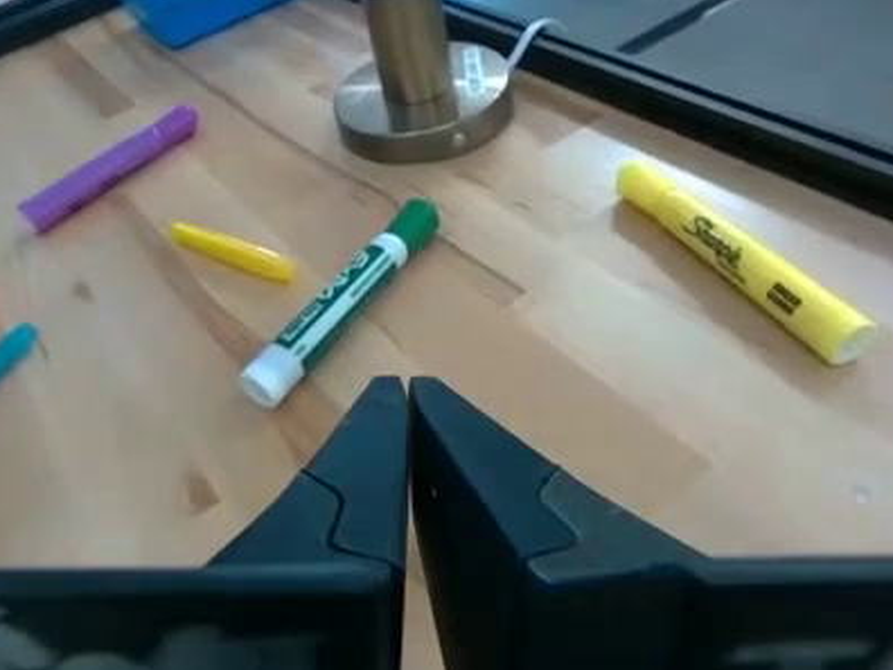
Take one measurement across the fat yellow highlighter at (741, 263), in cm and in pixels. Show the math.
True size: about 12.0 cm
Edge pixels: (618, 173), (862, 351)
Size in the image = sqrt((862 - 618)^2 + (351 - 173)^2) = 302 px
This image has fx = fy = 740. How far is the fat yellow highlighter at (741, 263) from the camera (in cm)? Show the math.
Depth = focal length * true size / size in the image = 740 * 12.0 / 302 = 29.4 cm
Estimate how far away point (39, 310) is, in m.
0.356
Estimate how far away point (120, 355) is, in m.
0.322
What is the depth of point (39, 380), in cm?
32.0
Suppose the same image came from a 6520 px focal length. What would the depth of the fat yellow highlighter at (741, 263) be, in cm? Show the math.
Depth = focal length * true size / size in the image = 6520 * 12.0 / 302 = 259.1 cm
